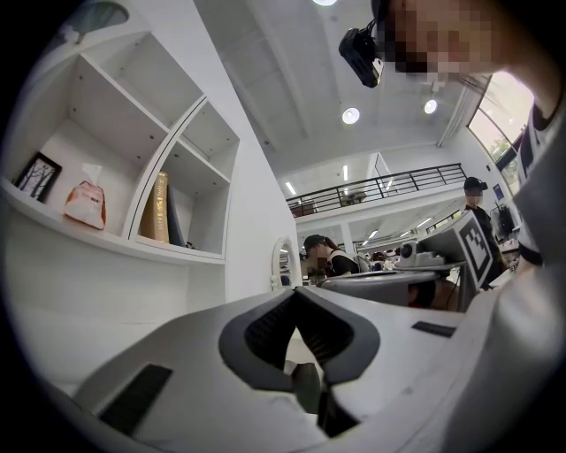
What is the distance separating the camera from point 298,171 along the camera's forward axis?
3853mm

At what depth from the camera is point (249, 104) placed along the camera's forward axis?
225.6cm

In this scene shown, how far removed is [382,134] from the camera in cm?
267.7

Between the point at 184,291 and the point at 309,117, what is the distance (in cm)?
362.3

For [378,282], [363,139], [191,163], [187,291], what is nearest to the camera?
[378,282]

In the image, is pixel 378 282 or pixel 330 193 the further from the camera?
pixel 330 193

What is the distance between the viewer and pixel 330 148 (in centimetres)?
328.7

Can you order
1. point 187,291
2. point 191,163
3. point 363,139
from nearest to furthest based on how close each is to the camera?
point 191,163, point 187,291, point 363,139

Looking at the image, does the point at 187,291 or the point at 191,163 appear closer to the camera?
the point at 191,163

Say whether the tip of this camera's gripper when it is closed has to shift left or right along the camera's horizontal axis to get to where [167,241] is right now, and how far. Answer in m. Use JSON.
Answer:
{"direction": "left", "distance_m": 0.345}

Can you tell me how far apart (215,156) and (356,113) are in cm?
349.3

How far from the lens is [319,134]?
2951 millimetres

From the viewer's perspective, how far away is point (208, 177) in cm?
46.2

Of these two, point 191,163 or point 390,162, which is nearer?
point 191,163

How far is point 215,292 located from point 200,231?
0.234m

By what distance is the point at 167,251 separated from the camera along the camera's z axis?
0.250m

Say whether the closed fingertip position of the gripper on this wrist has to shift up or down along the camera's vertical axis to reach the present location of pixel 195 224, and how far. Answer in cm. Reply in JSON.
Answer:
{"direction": "up", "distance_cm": 5.2}

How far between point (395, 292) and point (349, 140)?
4.047 meters

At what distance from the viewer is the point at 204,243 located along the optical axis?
434 mm

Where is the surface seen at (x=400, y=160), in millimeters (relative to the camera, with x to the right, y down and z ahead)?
(3431, -1906, 3043)

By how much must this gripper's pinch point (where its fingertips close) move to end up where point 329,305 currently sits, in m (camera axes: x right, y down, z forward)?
(0.019, -0.003, -0.037)

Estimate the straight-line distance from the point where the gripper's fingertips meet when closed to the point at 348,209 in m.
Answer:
3.660

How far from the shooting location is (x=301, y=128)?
2.855 meters

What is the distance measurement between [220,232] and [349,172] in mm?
4498

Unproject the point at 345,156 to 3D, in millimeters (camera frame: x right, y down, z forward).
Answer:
(1712, -1954, 3408)

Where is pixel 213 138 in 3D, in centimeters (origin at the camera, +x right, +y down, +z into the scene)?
(-37.0, -44.0, 56.6)

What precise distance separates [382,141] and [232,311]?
453.2cm
